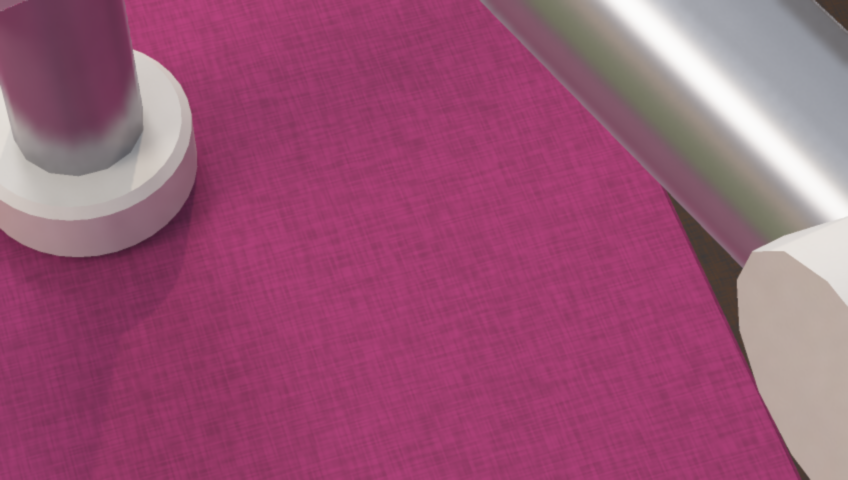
[request] I want to know how far point (79,115) is from the camera. (in centimetres) Format: JSON
[reply] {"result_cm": 99.0}
[request] Which of these two is further from the camera: point (556,45), point (377,62)? Format: JSON
[reply] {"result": "point (377,62)"}
[request] How much distance lies between point (123,237) and point (556,45), point to point, in centimetres? Format: JSON
[reply] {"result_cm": 48.4}
[request] Work out how far point (177,114) is from point (377,62). (in centimetres) Format: JSON
[reply] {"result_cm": 10.6}
[request] For this image, determine the depth of point (177,114). (in centimetres) Format: JSON
[reply] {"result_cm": 103.9}
